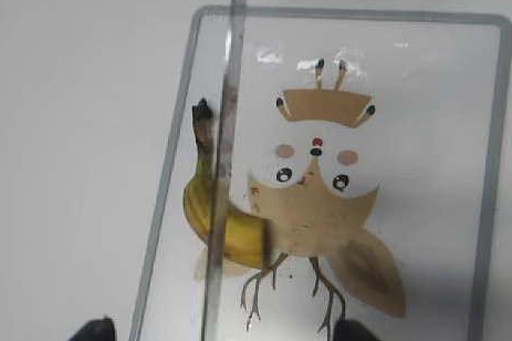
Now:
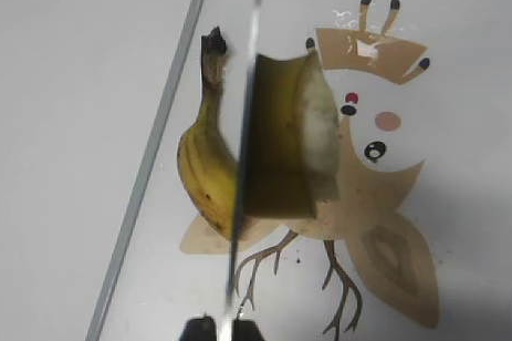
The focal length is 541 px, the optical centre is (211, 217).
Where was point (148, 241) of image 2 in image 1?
[167, 274]
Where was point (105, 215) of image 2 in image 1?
[129, 257]
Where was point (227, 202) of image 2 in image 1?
[228, 236]
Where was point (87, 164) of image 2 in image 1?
[109, 217]
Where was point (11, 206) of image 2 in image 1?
[49, 258]
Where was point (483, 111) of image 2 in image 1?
[420, 142]
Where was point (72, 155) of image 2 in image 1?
[95, 211]
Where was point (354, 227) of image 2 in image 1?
[331, 244]
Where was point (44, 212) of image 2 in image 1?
[77, 260]
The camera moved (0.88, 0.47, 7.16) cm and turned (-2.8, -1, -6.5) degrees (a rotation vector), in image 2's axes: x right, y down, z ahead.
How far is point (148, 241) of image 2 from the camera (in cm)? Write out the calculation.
In image 1: (167, 274)
Lens distortion: small
Corrected for the turn = (167, 274) rotated by (2.8, 1, 6.5) degrees = (172, 243)
Parallax in x = 172 - 148 = 24 px
Pixels from centre = 172 - 211 = -39 px
Depth = (focal length * move right - pixels from centre * move ahead) / parallax = (541 * 0.88 - (-39) * 7.16) / 24 = (476.08 - (-279.24)) / 24 = 755.32 / 24 = 31.5 cm
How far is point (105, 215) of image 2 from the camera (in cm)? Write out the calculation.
In image 1: (129, 257)
Lens distortion: small
Corrected for the turn = (129, 257) rotated by (2.8, 1, 6.5) degrees = (136, 222)
Parallax in x = 136 - 105 = 31 px
Pixels from centre = 136 - 211 = -75 px
Depth = (focal length * move right - pixels from centre * move ahead) / parallax = (541 * 0.88 - (-75) * 7.16) / 31 = (476.08 - (-537)) / 31 = 1013.08 / 31 = 32.7 cm
